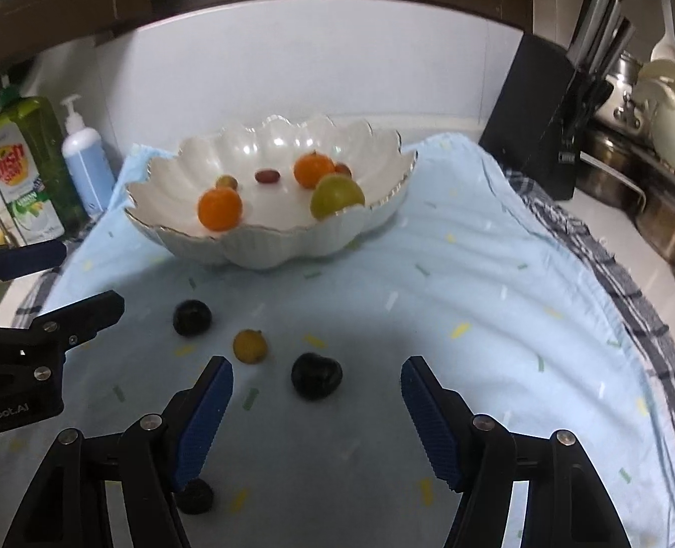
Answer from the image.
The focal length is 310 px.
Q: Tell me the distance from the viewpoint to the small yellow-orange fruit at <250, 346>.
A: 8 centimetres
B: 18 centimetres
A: B: 18 centimetres
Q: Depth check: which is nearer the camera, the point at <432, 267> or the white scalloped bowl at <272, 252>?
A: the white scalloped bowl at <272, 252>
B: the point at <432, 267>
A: A: the white scalloped bowl at <272, 252>
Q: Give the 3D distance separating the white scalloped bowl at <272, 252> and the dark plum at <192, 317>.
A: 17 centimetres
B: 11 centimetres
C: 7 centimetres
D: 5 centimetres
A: C: 7 centimetres
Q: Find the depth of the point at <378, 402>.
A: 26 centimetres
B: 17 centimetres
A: B: 17 centimetres
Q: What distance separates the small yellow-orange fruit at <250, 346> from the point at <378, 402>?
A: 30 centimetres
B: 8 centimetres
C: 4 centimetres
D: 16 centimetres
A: B: 8 centimetres
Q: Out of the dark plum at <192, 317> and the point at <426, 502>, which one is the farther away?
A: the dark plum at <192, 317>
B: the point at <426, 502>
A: A: the dark plum at <192, 317>
